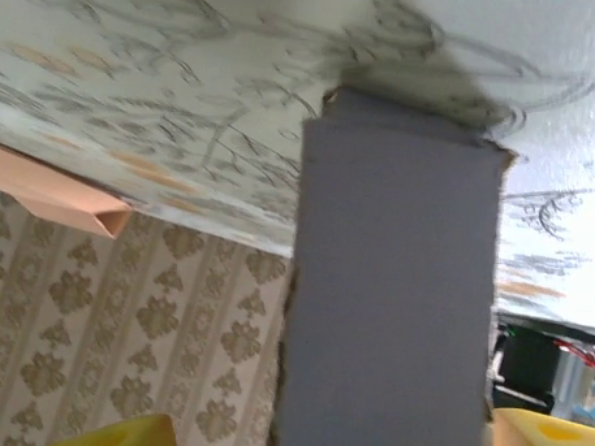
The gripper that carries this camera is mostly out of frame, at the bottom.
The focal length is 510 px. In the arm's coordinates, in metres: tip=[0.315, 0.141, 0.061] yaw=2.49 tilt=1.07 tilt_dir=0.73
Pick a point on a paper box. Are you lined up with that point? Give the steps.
Paper box: pixel (393, 359)
Where the gripper would land if it went straight down: (420, 159)
Error right in the picture ~ 0.003 m
Error up in the picture ~ 0.025 m, after correcting for the viewing angle (in raw pixels, the point is below the landing spot)
Picture right, in the arm's axes = (cos(yaw), sin(yaw)) = (cos(2.49), sin(2.49)) = (-0.795, 0.606)
Picture up, in the arm's axes = (-sin(yaw), cos(yaw)) = (-0.606, -0.795)
Move = error right * picture right + error up * picture up = 0.003 * (-0.795, 0.606) + 0.025 * (-0.606, -0.795) = (-0.018, -0.018) m
New position = tip + move = (0.315, 0.141) + (-0.018, -0.018) = (0.297, 0.123) m
Length of the move = sqrt((-0.018)**2 + (-0.018)**2) = 0.025 m
Lined up (within 0.02 m)? 0.025 >= 0.02, so no
